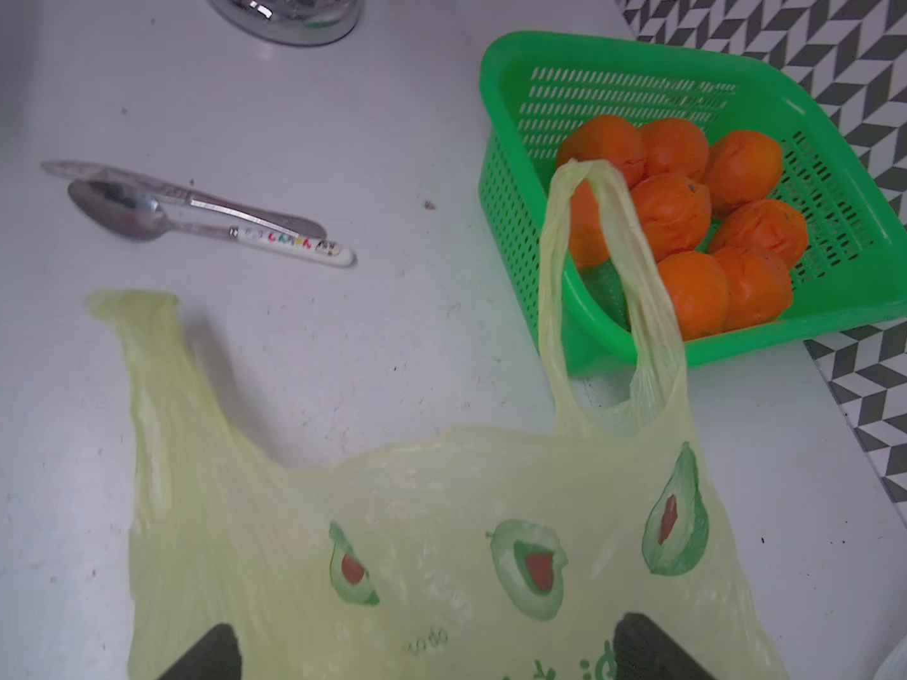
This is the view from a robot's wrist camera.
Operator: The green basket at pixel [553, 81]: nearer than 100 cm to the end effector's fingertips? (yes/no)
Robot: yes
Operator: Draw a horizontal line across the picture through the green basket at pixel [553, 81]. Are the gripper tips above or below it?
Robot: below
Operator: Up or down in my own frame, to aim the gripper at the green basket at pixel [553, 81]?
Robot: up
